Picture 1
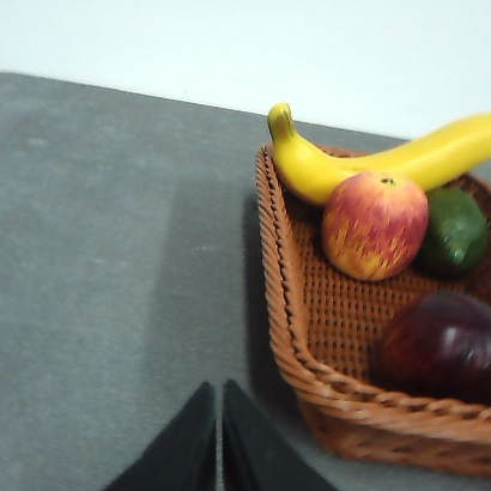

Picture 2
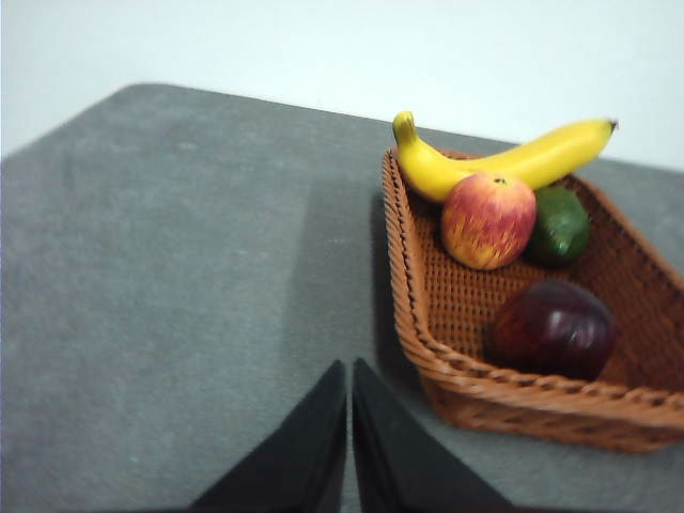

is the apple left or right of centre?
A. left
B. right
B
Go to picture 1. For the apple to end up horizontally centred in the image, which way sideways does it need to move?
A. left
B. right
A
